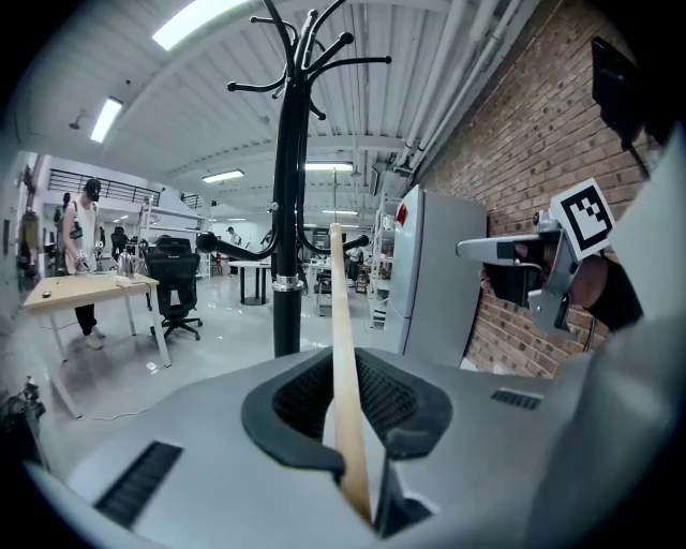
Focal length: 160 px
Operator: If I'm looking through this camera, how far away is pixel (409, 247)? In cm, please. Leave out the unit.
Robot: 99.9
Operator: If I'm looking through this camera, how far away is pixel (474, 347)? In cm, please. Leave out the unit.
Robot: 94.0
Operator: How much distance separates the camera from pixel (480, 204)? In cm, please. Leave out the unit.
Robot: 85.9
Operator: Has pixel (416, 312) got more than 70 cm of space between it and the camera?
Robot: yes
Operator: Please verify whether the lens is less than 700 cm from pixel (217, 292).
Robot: yes
